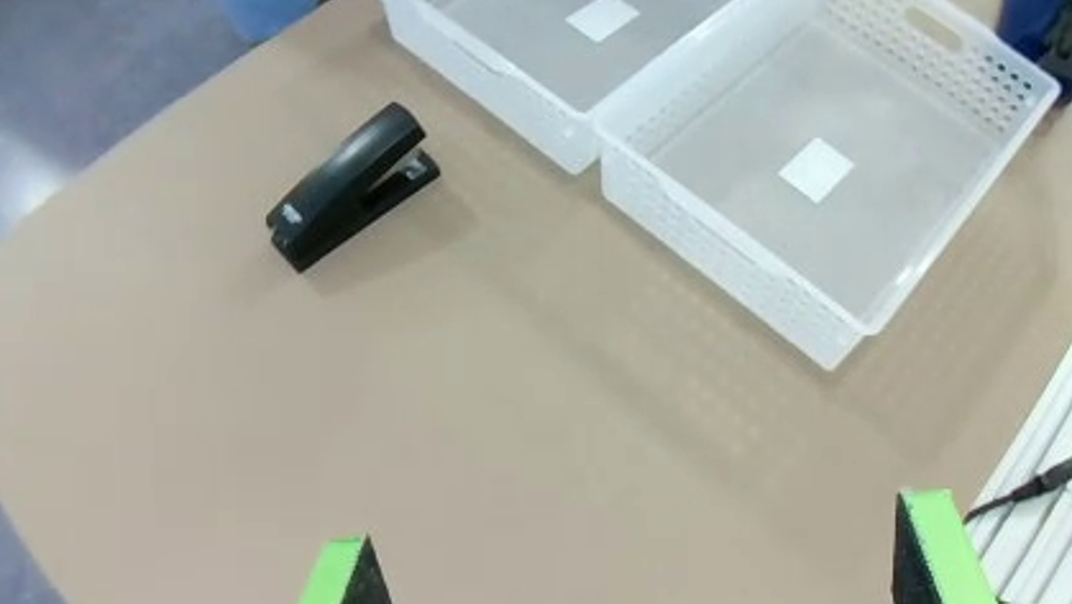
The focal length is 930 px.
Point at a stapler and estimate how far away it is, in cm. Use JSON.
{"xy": [354, 185], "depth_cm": 56.2}
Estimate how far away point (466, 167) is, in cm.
62.9
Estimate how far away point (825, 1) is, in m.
0.713
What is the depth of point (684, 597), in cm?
48.9
